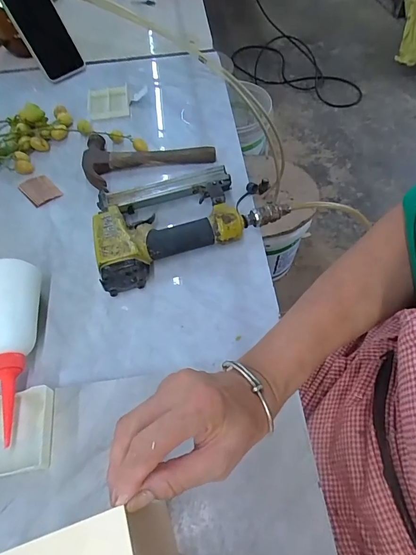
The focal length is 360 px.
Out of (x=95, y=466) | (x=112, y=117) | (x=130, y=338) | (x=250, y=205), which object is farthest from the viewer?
(x=112, y=117)

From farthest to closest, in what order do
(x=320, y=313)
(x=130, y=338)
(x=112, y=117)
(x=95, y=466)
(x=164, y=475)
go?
(x=112, y=117), (x=130, y=338), (x=95, y=466), (x=320, y=313), (x=164, y=475)

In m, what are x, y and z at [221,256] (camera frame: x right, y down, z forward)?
(0.017, -0.025, 0.446)

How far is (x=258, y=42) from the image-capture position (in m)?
1.81

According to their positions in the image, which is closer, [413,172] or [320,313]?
[320,313]

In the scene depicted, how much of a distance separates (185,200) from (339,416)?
314 millimetres

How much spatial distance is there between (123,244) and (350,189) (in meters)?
1.24

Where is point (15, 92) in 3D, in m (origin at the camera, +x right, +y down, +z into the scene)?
(-0.340, -0.326, 0.639)

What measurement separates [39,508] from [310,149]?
62.11 inches

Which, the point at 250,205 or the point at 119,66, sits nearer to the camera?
the point at 250,205

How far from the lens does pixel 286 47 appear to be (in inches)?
72.66

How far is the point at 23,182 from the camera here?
1.722 feet

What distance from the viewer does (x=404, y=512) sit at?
0.888 ft

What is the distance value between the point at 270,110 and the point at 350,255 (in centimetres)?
116.1

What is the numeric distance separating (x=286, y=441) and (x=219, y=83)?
0.58 metres

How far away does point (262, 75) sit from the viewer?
1.74 metres

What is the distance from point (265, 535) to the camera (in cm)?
29.0

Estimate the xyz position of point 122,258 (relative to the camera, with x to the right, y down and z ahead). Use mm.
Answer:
(-92, -20, 390)

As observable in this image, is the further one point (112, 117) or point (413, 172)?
point (413, 172)

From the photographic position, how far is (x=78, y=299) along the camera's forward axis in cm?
42.0

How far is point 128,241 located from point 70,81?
432 mm

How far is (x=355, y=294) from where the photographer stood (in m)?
0.28

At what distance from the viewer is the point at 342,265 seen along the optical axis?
29.9 cm
